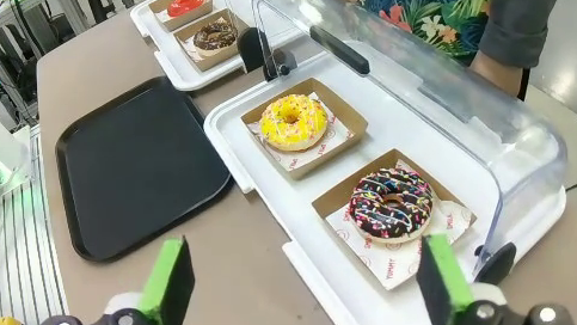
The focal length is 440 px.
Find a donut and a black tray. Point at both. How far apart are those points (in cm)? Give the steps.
Donut: at (392, 200), depth ~ 43.6 cm
Black tray: at (140, 166), depth ~ 63.8 cm
Difference across the image ~ 32.9 cm
Depth difference = 63.8 - 43.6 = 20.2 cm
Distance = sqrt(difference across the image**2 + depth difference**2) = sqrt(32.9**2 + 20.2**2) = 38.6 cm
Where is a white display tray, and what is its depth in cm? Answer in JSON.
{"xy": [385, 324], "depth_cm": 37.6}
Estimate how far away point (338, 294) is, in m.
0.407
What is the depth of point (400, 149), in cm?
52.1
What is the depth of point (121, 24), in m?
1.069
